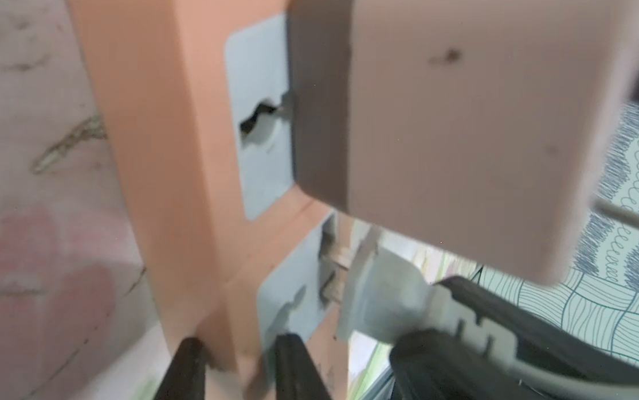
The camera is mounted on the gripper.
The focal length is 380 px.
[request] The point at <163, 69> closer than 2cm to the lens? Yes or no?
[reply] no
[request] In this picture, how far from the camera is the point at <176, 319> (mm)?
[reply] 93mm
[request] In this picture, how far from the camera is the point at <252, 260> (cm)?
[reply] 7.7cm
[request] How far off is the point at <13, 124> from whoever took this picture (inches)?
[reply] 2.2in
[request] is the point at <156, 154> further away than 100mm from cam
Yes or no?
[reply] no
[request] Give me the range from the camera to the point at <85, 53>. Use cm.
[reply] 6.1cm
